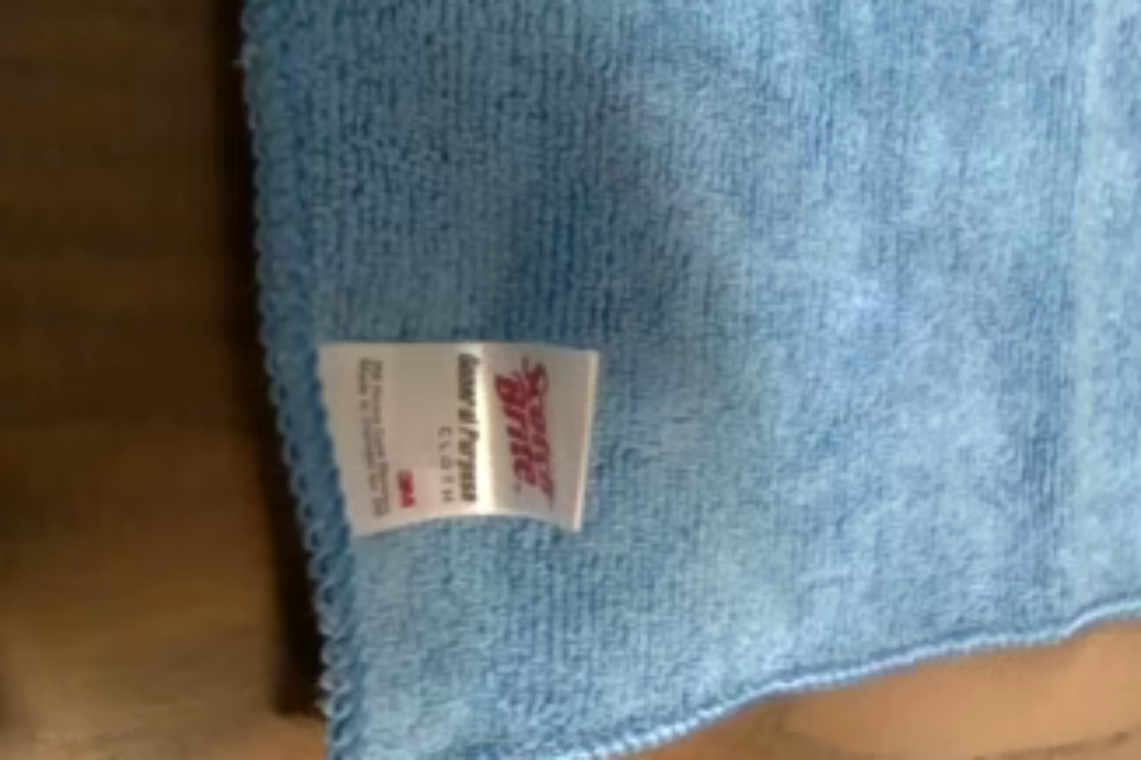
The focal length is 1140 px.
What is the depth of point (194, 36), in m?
0.114
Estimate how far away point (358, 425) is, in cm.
12.3
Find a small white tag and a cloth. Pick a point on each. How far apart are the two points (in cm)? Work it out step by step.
Small white tag: at (460, 415), depth ≈ 13.5 cm
Cloth: at (967, 173), depth ≈ 17.7 cm
Offset in the image plane ≈ 8.5 cm
Depth offset = 17.7 − 13.5 = 4.2 cm
Total distance = √(offset in the image plane² + depth offset²) = √(8.5² + 4.2²) = 9.5 cm
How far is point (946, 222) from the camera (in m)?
0.176
